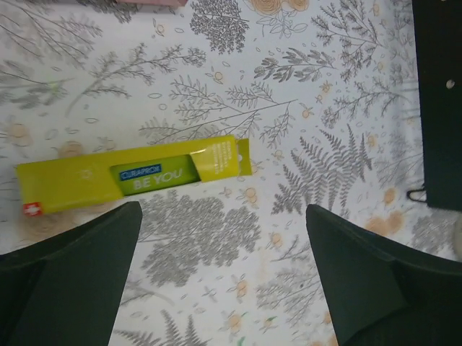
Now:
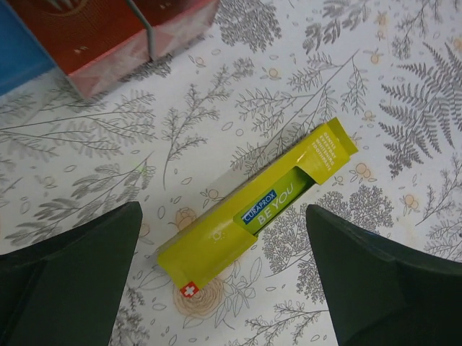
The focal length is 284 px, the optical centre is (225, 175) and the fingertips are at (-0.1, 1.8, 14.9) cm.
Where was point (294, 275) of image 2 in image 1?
[146, 251]
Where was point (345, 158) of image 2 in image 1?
[234, 172]
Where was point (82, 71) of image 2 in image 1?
out of view
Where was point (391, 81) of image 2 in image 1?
[309, 138]
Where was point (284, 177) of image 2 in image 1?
[174, 159]
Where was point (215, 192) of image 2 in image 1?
[113, 144]
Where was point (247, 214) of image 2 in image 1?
[126, 173]
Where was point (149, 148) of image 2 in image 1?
[71, 72]
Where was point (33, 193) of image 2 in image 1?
out of view
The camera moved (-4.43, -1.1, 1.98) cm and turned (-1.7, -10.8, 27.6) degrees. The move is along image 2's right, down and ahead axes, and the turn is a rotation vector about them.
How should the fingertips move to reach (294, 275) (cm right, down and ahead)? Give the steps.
Match in image 1: (146, 251)
Lens distortion: small
Corrected for the turn = (146, 251) rotated by (1.7, 10.8, -27.6) degrees = (240, 255)
Shift in x = 240 - 294 = -54 px
Pixels from centre = 240 - 225 = 15 px
Depth = (focal length * move right - pixels from centre * move ahead) / shift = (284 * (-4.43) - 15 * 1.98) / (-54) = (-1258.12 - 29.7) / (-54) = -1287.82 / (-54) = 23.8 cm
Right of the camera = (x - centre x) * depth / focal length = (294 - 225) * 23.8 / 284 = 5.8 cm
Down from the camera = (y - centre y) * depth / focal length = (275 - 175) * 23.8 / 284 = 8.4 cm
From the fingertips = (right, down, depth) - fingertips = (5.8, 8.4, 23.8) - (-0.1, 1.8, 14.9) = (5.9, 6.6, 8.9) cm
If I closed now, would that point be between the fingertips? no
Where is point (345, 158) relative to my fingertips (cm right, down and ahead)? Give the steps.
Match in image 1: (234, 172)
Lens distortion: small
Corrected for the turn = (234, 172) rotated by (1.7, 10.8, -27.6) degrees = (282, 147)
Shift in x = 282 - 345 = -63 px
Pixels from centre = 282 - 225 = 57 px
Depth = (focal length * move right - pixels from centre * move ahead) / shift = (284 * (-4.43) - 57 * 1.98) / (-63) = (-1258.12 - 112.86) / (-63) = -1370.98 / (-63) = 21.8 cm
Right of the camera = (x - centre x) * depth / focal length = (345 - 225) * 21.8 / 284 = 9.2 cm
Down from the camera = (y - centre y) * depth / focal length = (158 - 175) * 21.8 / 284 = -1.3 cm
From the fingertips = (right, down, depth) - fingertips = (9.2, -1.3, 21.8) - (-0.1, 1.8, 14.9) = (9.3, -3.1, 6.9) cm
If I closed now, would that point be between the fingertips? no
